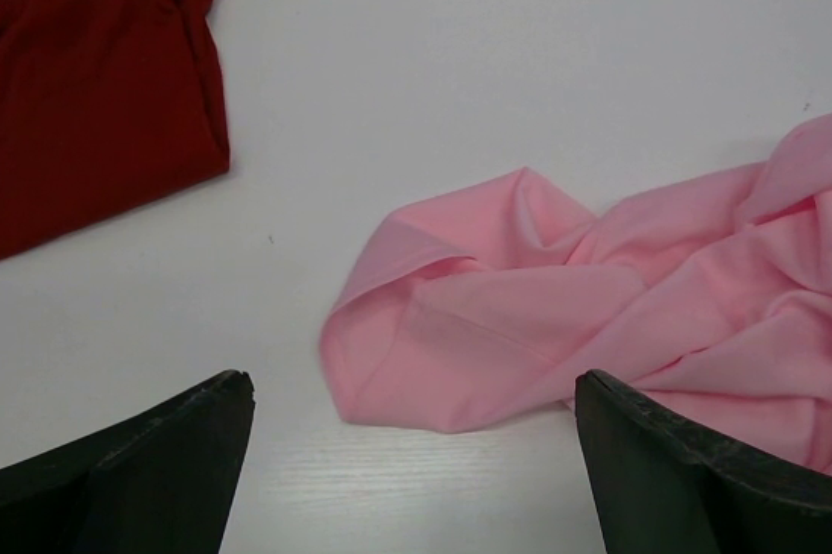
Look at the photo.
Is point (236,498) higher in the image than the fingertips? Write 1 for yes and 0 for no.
0

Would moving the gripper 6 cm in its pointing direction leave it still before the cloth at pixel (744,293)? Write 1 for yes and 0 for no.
1

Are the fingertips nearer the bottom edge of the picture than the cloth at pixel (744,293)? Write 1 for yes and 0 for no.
1

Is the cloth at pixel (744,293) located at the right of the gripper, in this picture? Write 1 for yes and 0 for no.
1

